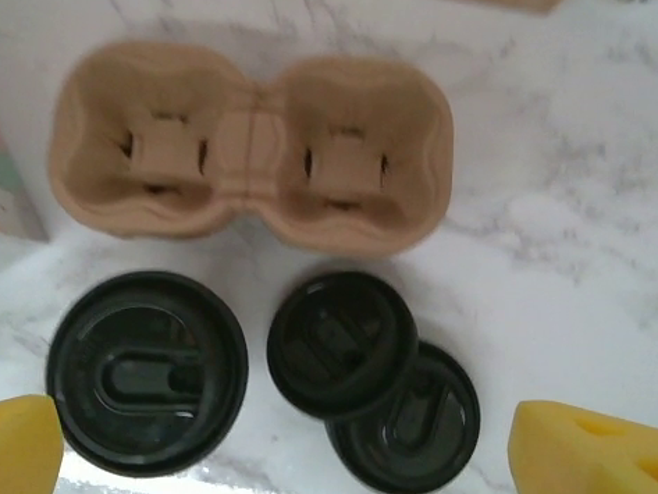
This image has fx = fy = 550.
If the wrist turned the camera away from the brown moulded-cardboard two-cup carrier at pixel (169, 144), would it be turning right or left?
right
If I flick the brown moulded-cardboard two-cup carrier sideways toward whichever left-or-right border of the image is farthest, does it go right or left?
right
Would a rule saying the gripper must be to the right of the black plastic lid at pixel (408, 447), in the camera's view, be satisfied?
no
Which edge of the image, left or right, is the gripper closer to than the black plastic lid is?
left
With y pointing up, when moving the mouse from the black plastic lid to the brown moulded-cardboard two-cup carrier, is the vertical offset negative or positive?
positive
